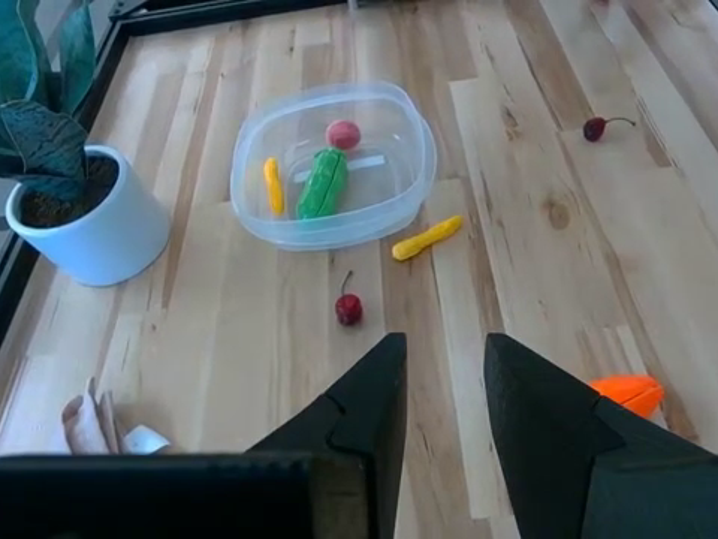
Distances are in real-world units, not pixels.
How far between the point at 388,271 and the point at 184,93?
36.9cm

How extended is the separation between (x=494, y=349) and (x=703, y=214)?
14.90 inches

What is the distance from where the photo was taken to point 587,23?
53.9 centimetres

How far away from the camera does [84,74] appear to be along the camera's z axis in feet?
1.167

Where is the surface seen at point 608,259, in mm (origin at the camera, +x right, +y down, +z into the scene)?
(197, -8, 363)

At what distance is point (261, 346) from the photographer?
38.2 centimetres

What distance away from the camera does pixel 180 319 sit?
0.411 meters

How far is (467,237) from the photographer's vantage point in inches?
15.82

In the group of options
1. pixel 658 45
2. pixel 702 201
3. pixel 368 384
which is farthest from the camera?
pixel 658 45

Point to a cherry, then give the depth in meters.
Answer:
(349, 309), 0.369 meters

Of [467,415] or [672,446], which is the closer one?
[672,446]

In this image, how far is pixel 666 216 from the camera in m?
0.374

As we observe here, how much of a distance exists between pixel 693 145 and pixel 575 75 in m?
0.144

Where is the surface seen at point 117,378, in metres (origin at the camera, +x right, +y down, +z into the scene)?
(-0.184, 0.084, 0.392)

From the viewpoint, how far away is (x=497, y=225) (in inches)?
15.87

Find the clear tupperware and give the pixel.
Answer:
(373, 186)

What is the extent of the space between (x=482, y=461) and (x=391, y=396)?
260 millimetres

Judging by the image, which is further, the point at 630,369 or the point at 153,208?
the point at 153,208

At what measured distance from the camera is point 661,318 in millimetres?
328
